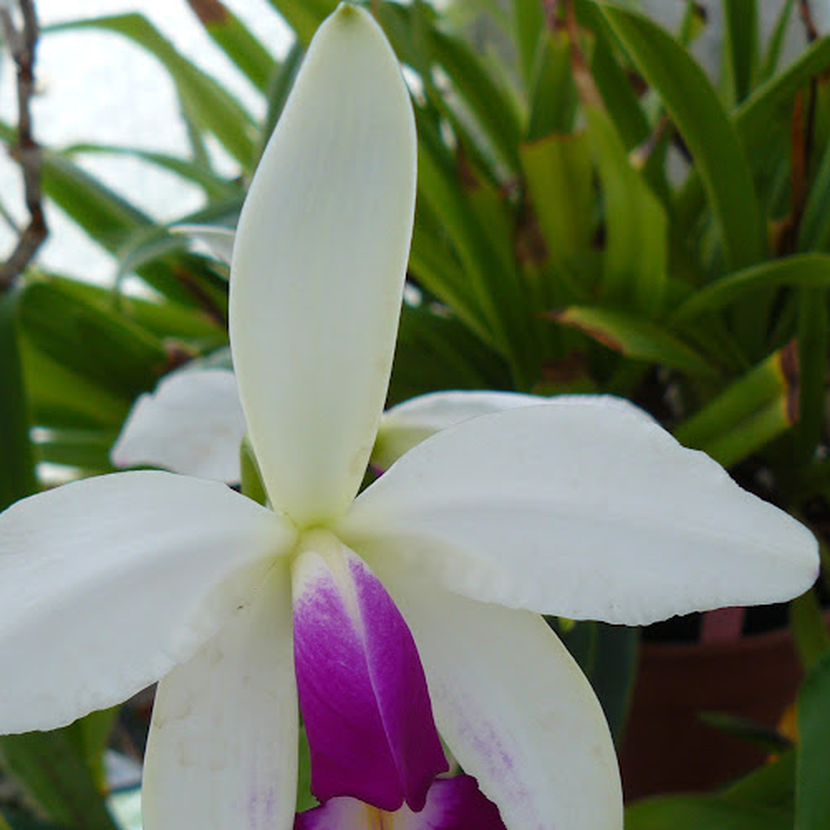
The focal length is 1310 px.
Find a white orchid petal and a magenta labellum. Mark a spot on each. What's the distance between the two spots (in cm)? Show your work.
White orchid petal: pixel (580, 521), depth ≈ 16.5 cm
Magenta labellum: pixel (360, 685), depth ≈ 16.6 cm
Gap across the image ≈ 3.5 cm
Depth gap = 16.6 − 16.5 = 0.1 cm
Straight-line distance = √(gap across the image² + depth gap²) = √(3.5² + 0.1²) = 3.5 cm
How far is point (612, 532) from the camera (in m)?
0.16
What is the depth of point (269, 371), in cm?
16.6
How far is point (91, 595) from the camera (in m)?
0.16
